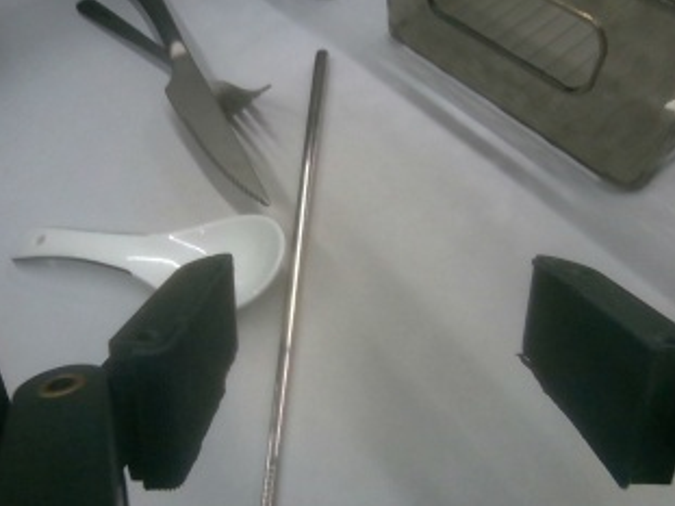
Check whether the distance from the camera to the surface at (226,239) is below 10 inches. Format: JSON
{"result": true}
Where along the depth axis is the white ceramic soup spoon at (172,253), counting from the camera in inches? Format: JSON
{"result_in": 7.5}
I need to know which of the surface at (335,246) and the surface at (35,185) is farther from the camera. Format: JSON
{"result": "surface at (35,185)"}
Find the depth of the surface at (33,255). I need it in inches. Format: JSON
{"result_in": 7.9}
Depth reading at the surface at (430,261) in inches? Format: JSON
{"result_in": 7.4}
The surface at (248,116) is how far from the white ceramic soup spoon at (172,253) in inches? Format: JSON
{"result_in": 3.4}
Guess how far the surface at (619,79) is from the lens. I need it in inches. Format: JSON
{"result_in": 6.2}
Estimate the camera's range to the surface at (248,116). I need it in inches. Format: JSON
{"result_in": 9.4}
